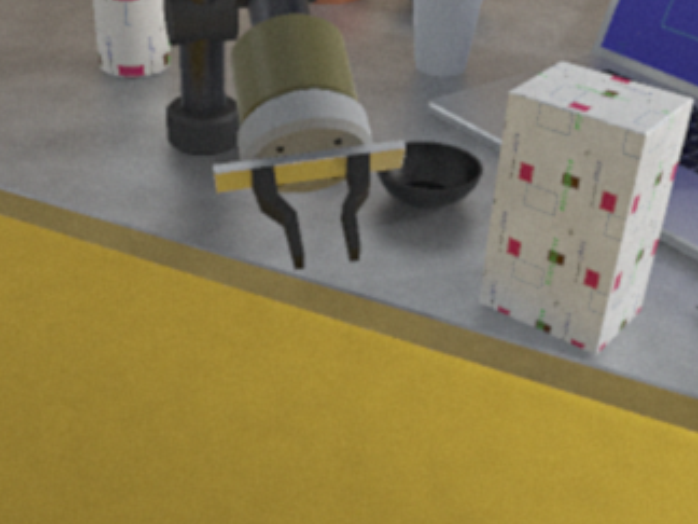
* **camera range to the cup at pixel (447, 14):** 102.7 centimeters
* **the spot at (638, 290) distance from viewpoint:** 70.7 centimeters
* **the box at pixel (580, 201) camera depth:** 64.3 centimeters
* **farther from lens, the spot at (354, 184) or the bowl at pixel (431, 173):** the bowl at pixel (431, 173)
* **the spot at (576, 509) camera range:** 165.3 centimeters
